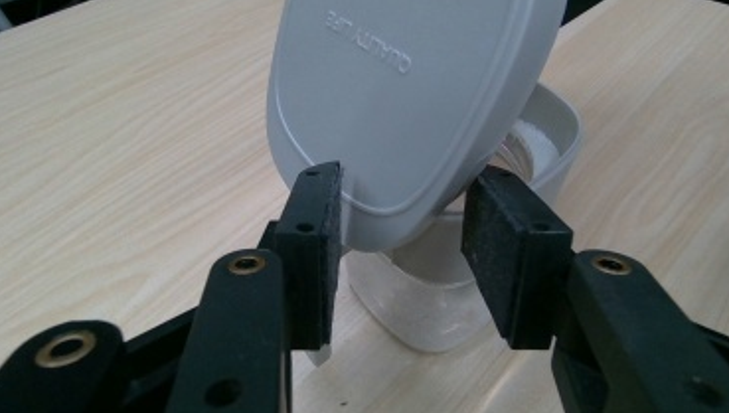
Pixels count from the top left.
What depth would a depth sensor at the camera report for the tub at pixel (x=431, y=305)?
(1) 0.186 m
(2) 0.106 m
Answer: 1
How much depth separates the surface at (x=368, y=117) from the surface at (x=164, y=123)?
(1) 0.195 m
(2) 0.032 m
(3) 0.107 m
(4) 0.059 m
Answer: 1
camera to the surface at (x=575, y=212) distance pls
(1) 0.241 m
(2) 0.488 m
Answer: 1
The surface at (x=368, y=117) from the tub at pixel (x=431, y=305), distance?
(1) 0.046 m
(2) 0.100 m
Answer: 2
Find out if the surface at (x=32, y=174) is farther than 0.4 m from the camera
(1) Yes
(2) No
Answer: 2
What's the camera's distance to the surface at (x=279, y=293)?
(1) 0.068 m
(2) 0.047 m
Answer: 1
